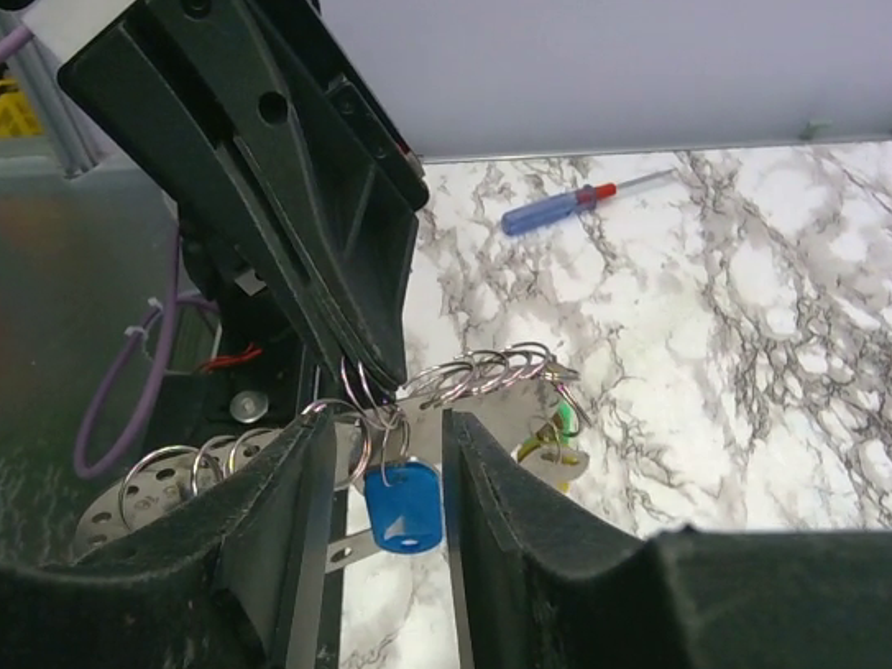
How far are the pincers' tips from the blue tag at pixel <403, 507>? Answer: The blue tag at pixel <403, 507> is 0.030 m away.
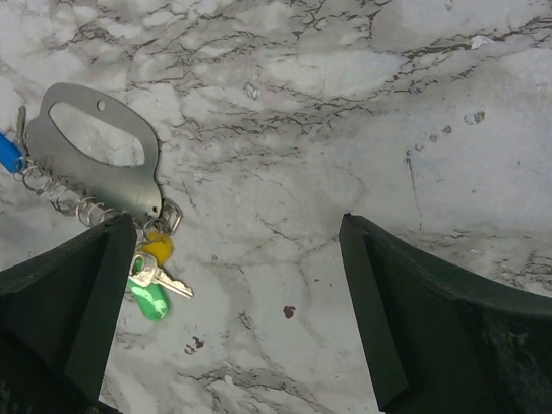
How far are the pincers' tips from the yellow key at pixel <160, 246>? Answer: The yellow key at pixel <160, 246> is 0.154 m away.
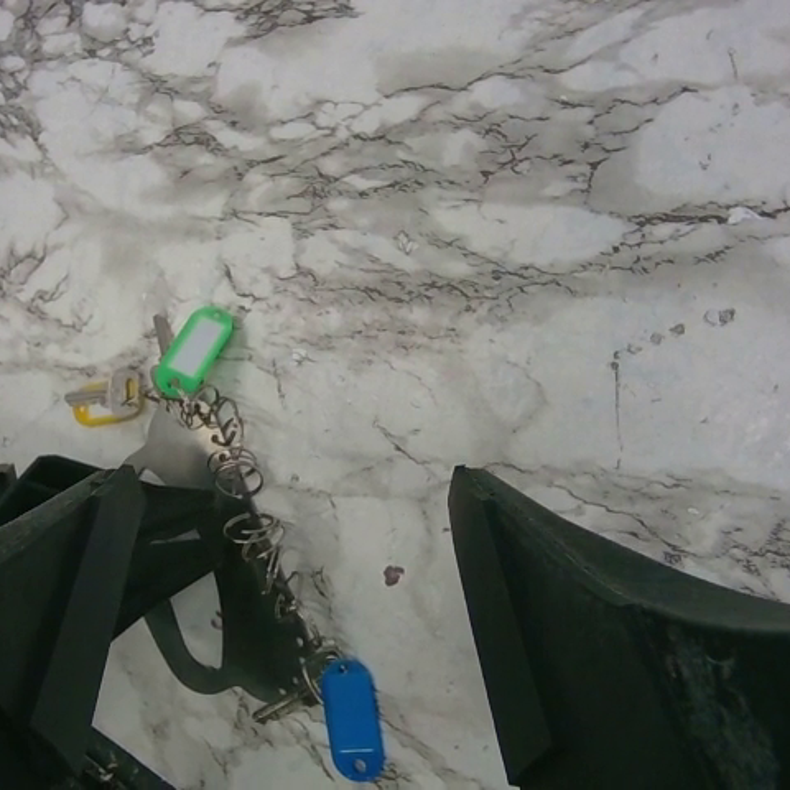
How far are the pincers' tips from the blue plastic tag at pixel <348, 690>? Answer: The blue plastic tag at pixel <348, 690> is 0.158 m away.
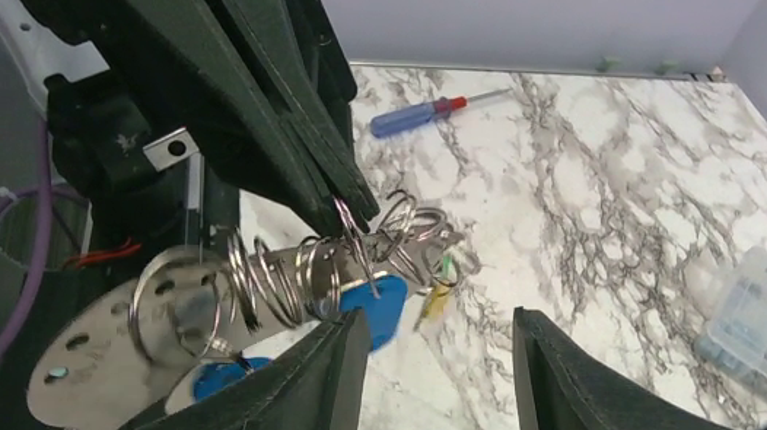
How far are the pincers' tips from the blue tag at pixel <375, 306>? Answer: The blue tag at pixel <375, 306> is 0.018 m away.
